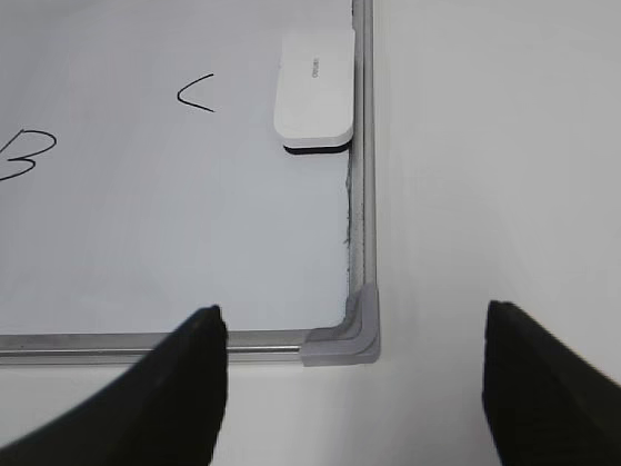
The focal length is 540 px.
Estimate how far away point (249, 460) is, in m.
0.276
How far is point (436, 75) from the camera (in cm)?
44.4
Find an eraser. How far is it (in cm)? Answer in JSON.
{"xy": [316, 87], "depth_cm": 42.3}
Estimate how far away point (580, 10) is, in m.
0.482
